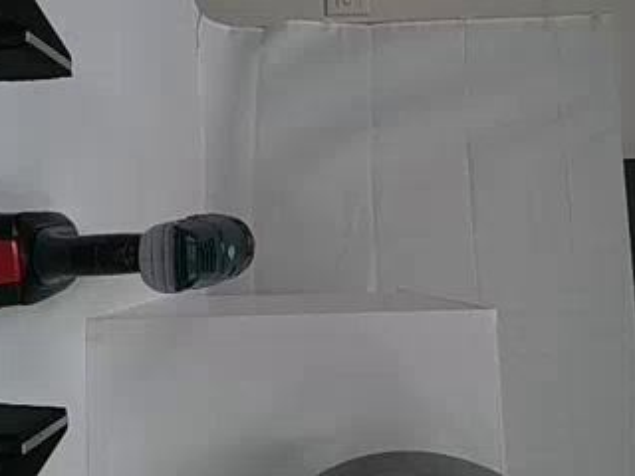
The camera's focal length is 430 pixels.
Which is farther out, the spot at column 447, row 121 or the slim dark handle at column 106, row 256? Of the spot at column 447, row 121 and the slim dark handle at column 106, row 256, the camera is farther from the spot at column 447, row 121.
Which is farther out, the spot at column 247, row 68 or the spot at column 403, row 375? Of the spot at column 247, row 68 and the spot at column 403, row 375, the camera is farther from the spot at column 247, row 68.
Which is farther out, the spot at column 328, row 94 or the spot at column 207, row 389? Of the spot at column 328, row 94 and the spot at column 207, row 389, the camera is farther from the spot at column 328, row 94.
